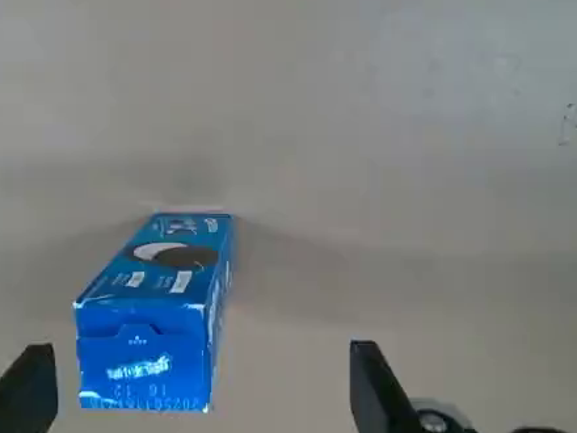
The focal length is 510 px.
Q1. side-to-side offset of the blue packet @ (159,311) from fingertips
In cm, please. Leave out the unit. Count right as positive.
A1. -2.6

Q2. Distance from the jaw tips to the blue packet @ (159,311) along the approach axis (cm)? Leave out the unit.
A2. 7.4

